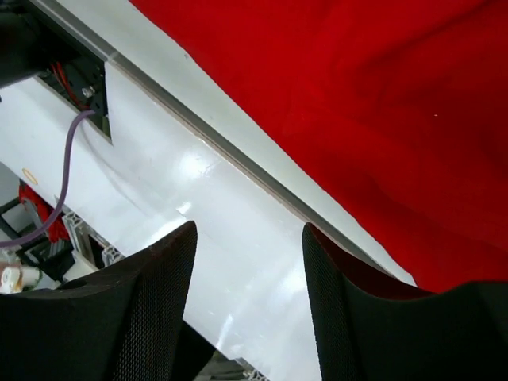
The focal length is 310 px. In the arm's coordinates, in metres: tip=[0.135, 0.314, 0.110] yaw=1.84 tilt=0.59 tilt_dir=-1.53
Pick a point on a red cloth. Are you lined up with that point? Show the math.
Red cloth: pixel (382, 94)
Spot straight below the gripper: (327, 140)
Error right in the image ≈ 0.028 m
Error up in the image ≈ 0.044 m
Image right, in the arm's axes = (cos(yaw), sin(yaw)) = (cos(1.84), sin(1.84)) = (-0.266, 0.964)
Image up, in the arm's axes = (-sin(yaw), cos(yaw)) = (-0.964, -0.266)
Move = error right × image right + error up × image up = 0.028 × (-0.266, 0.964) + 0.044 × (-0.964, -0.266) = (-0.050, 0.015) m
New position = tip + move = (0.135, 0.314) + (-0.050, 0.015) = (0.085, 0.329) m
Distance to move = √((-0.050)² + 0.015²) = 0.052 m
Lined up (within 0.02 m)? 0.052 ≥ 0.02, so no
